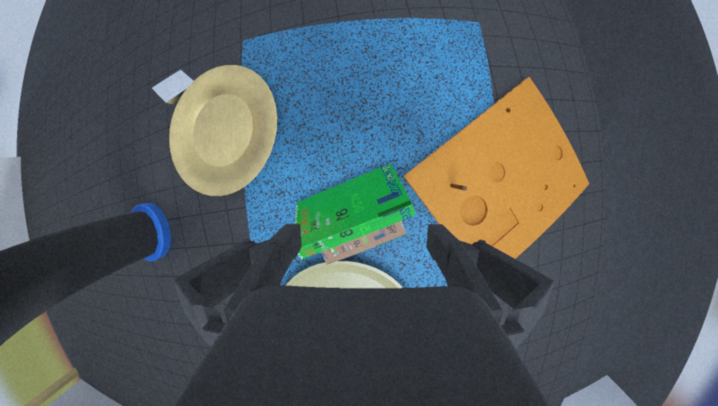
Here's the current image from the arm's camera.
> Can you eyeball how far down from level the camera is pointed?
82°.
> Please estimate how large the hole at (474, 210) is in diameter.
3.5 cm.
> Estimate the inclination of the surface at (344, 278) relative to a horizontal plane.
0°.
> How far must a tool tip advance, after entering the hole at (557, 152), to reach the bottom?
0.4 cm.
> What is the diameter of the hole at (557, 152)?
1.9 cm.
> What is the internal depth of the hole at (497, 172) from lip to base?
0.4 cm.
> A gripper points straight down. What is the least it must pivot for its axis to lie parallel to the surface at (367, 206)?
33°.
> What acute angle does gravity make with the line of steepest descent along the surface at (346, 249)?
90°.
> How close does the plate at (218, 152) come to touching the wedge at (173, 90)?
0.4 cm.
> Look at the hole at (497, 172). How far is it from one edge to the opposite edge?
2.3 cm.
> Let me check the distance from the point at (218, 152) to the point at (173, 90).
11.9 cm.
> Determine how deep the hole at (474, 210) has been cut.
0.7 cm.
